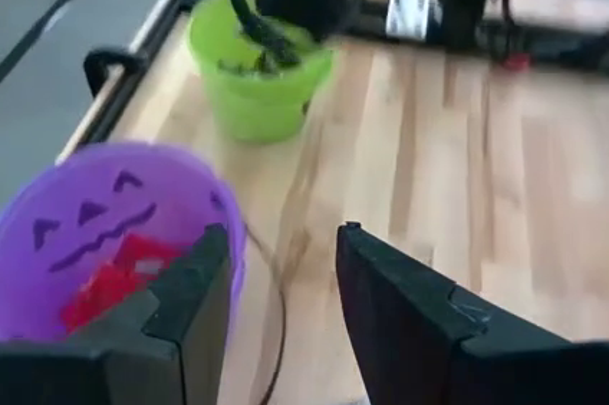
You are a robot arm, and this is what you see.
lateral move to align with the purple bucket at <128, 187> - left by 4.2 inches
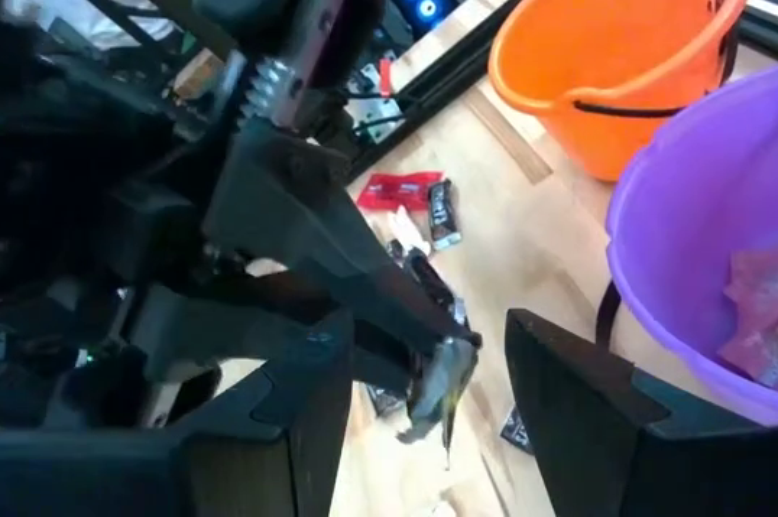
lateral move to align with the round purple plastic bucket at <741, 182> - right by 7.6 inches
